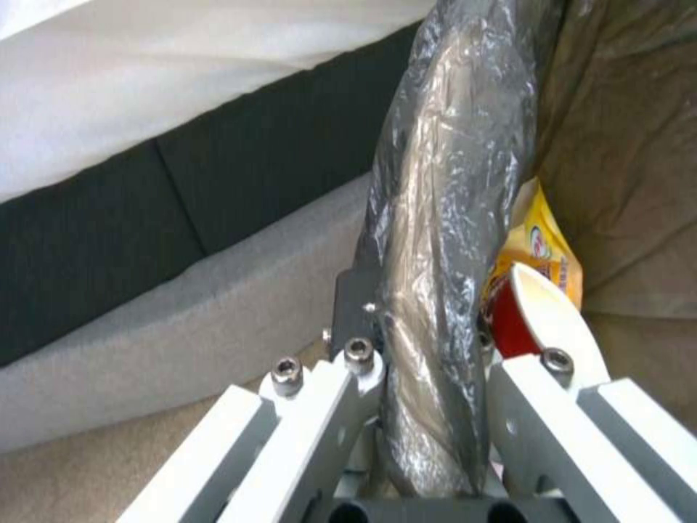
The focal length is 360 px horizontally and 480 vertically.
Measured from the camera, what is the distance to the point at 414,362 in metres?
0.09

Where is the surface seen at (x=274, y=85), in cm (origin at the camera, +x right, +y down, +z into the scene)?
(-6.1, -11.0, 29.2)

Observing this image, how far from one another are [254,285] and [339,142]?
5.44 inches

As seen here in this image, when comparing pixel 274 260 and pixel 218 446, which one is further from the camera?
pixel 274 260

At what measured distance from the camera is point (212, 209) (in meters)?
0.32

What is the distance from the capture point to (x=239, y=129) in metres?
0.30

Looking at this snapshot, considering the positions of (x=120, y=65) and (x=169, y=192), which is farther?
(x=169, y=192)

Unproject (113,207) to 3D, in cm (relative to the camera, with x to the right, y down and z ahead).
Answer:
(-18.7, -3.3, 28.0)

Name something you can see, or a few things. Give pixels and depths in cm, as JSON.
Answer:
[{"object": "dark bag liner", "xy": [443, 240], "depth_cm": 9.5}]

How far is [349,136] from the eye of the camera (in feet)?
1.18

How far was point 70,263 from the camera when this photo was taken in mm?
287

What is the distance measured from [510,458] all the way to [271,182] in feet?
0.96

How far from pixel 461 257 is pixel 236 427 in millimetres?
64

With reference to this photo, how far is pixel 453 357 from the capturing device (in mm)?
90

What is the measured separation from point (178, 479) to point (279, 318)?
0.35 m

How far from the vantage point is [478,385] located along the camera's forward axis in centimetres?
9.0

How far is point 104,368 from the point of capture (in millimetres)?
346

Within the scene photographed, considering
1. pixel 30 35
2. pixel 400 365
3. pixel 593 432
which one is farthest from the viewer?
pixel 30 35
